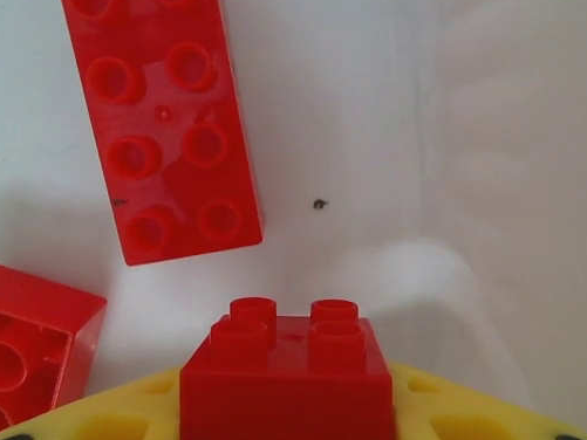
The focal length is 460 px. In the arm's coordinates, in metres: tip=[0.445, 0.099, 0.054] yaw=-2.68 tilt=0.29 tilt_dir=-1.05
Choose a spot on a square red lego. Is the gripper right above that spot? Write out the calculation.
Square red lego: at (286, 406)
Spot straight below the gripper: (292, 385)
Error right in the image ≈ -0.001 m
Error up in the image ≈ 0.012 m (as if seen from straight overhead; perspective puts the point's pixel below the landing spot)
Image right, in the arm's axes = (cos(yaw), sin(yaw)) = (cos(-2.68), sin(-2.68)) = (-0.895, -0.445)
Image up, in the arm's axes = (-sin(yaw), cos(yaw)) = (0.445, -0.895)
Move = error right × image right + error up × image up = -0.001 × (-0.895, -0.445) + 0.012 × (0.445, -0.895) = (0.006, -0.010) m
Target = tip + move = (0.445, 0.099) + (0.006, -0.010) = (0.451, 0.089) m
Distance to move = √(0.006² + (-0.010)²) = 0.012 m
Lined up (within 0.02 m)? 0.012 < 0.02, so yes
